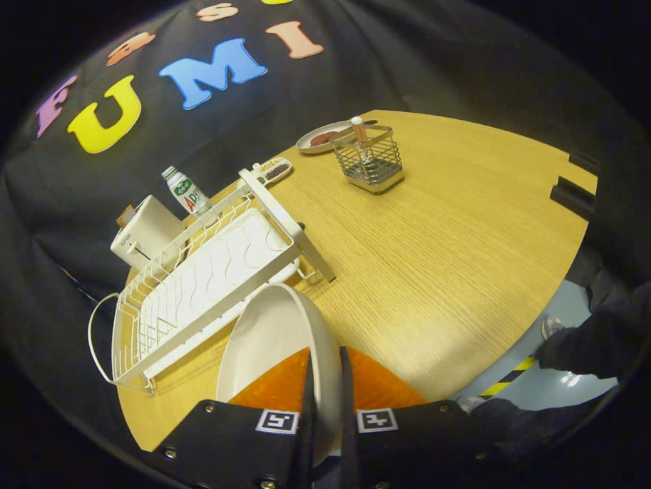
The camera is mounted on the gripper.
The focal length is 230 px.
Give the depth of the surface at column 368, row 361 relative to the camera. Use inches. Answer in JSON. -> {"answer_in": 4.3}
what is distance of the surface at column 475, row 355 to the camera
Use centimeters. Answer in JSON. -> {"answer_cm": 12.6}
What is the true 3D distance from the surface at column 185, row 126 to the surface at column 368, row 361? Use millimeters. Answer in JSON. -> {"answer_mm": 915}
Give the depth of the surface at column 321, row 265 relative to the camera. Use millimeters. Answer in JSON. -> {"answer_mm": 214}
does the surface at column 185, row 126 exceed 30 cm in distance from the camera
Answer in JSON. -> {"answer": true}
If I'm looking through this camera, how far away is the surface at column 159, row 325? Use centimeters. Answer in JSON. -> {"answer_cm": 31.9}
